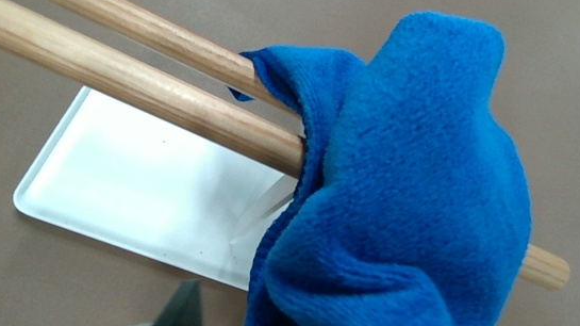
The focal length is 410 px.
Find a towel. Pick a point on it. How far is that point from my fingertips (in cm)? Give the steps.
Where the fingertips would meet: at (274, 299), depth ≈ 16.4 cm
Towel: at (393, 256), depth ≈ 10.6 cm
Ahead = object depth - fingertip depth = 10.6 - 16.4 = -5.8 cm
Right of the fingertips ≈ 3.4 cm
Down from the fingertips ≈ -3.3 cm
Total distance = √(ahead² + right² + down²) = √((-5.8)² + 3.4² + (-3.3)²) = 7.5 cm
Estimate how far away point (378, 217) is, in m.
0.105
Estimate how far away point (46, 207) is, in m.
0.230
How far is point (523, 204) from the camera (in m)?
0.122
